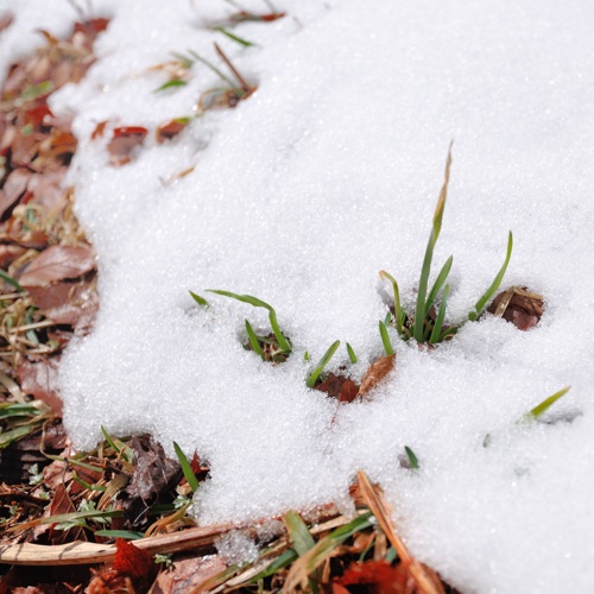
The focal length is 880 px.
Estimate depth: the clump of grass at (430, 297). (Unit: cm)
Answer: 44.1 cm.
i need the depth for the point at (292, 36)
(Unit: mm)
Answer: 603 mm.
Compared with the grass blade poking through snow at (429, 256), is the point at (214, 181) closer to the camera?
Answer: No.
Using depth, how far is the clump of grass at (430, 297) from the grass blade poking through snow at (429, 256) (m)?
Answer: 0.033 m.
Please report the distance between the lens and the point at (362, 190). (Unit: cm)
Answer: 50.6 cm.
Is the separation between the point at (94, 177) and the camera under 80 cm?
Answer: Yes.
